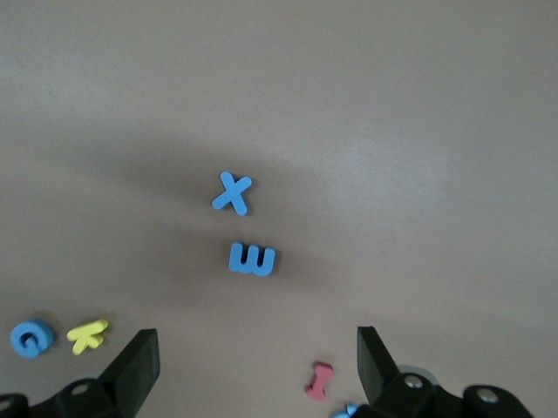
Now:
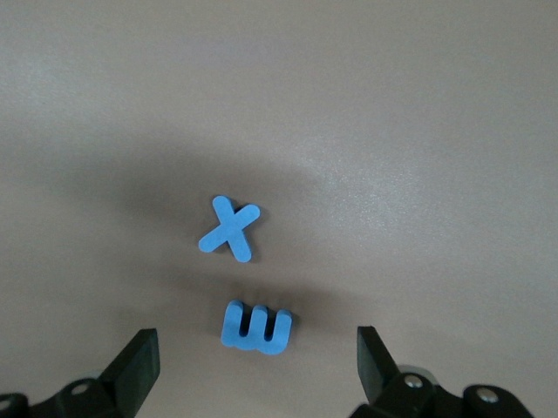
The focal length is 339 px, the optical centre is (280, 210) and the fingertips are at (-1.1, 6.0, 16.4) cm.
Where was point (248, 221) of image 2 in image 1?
[243, 188]
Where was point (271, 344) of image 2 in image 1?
[262, 268]
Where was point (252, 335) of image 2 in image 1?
[249, 263]
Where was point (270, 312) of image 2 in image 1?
[260, 248]
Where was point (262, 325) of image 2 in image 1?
[256, 256]
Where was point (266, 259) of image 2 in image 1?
[257, 213]
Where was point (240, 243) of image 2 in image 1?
[239, 202]
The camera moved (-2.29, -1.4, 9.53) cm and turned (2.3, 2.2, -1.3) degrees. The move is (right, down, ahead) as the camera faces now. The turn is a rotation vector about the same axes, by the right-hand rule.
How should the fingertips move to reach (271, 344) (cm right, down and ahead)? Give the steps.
In image 1: (262, 268)
Lens distortion: small
With the camera's turn undone = (262, 268) rotated by (-2.3, -2.2, 1.3) degrees = (247, 282)
Disparity in y = 282 − 344 = -62 px
Pixels from centre = 282 − 210 = 72 px
Depth = (focal length × move down − pixels from centre × move ahead) ÷ disparity = (339 × (-1.4) − 72 × 9.53) ÷ (-62) = (-474.6 − 686.16) ÷ (-62) = -1160.76 ÷ (-62) = 18.7 cm
Right of the camera = (x − centre x) × depth ÷ focal length = (271 − 280) × 18.7 ÷ 339 = -0.5 cm
Down from the camera = (y − centre y) × depth ÷ focal length = (344 − 210) × 18.7 ÷ 339 = 7.4 cm
Offset = (right, down, depth) − fingertips = (-0.5, 7.4, 18.7) − (-1.1, 6.0, 16.4) = (0.6, 1.4, 2.3) cm
Between the fingers? no
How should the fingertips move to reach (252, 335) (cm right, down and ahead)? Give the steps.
In image 1: (249, 263)
Lens distortion: small
With the camera's turn undone = (249, 263) rotated by (-2.3, -2.2, 1.3) degrees = (234, 276)
Disparity in y = 276 − 335 = -59 px
Pixels from centre = 276 − 210 = 66 px
Depth = (focal length × move down − pixels from centre × move ahead) ÷ disparity = (339 × (-1.4) − 66 × 9.53) ÷ (-59) = (-474.6 − 628.98) ÷ (-59) = -1103.58 ÷ (-59) = 18.7 cm
Right of the camera = (x − centre x) × depth ÷ focal length = (252 − 280) × 18.7 ÷ 339 = -1.5 cm
Down from the camera = (y − centre y) × depth ÷ focal length = (335 − 210) × 18.7 ÷ 339 = 6.9 cm
Offset = (right, down, depth) − fingertips = (-1.5, 6.9, 18.7) − (-1.1, 6.0, 16.4) = (-0.4, 0.9, 2.3) cm
Between the fingers? no
